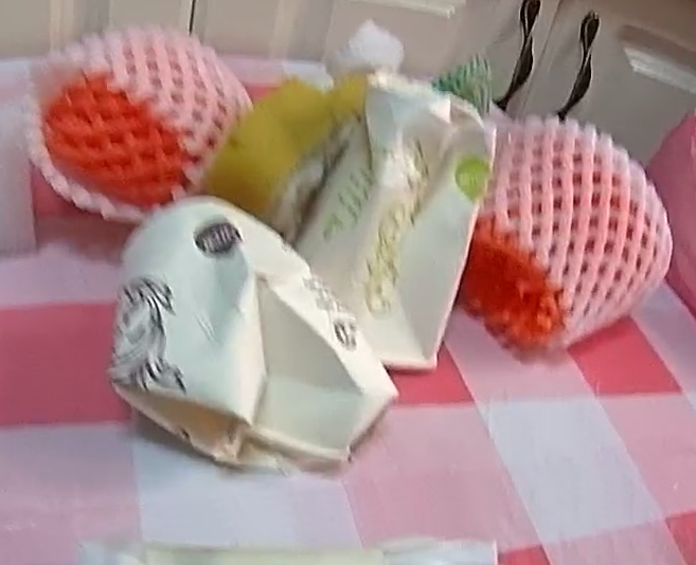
Input: Can you see whether the point at (182, 504) or the point at (518, 376) is farther from the camera?
Output: point at (518, 376)
Input: Which is closest to the camera between the point at (304, 208) and the point at (102, 457)?
Output: point at (102, 457)
Input: Depth reading at the point at (252, 35) (inches)? Roughly is fine. Leave out the unit.
Output: 18
Input: In terms of depth, which comes first from the camera: the point at (408, 561) or the point at (56, 453)?
Output: point at (408, 561)
